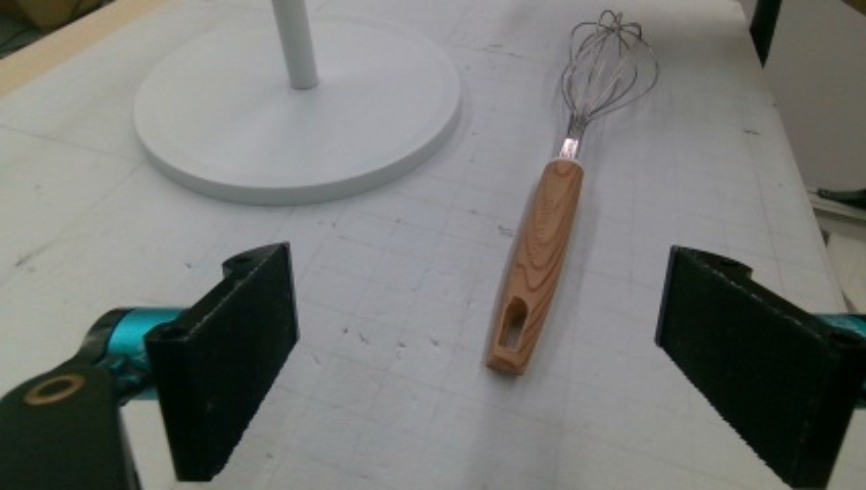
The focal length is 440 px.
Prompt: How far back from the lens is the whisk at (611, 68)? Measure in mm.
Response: About 354 mm.

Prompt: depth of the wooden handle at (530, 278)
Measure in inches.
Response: About 7.5 in.

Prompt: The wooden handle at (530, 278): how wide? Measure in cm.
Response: About 2.2 cm.

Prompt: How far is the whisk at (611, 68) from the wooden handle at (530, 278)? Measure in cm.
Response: About 24.8 cm.

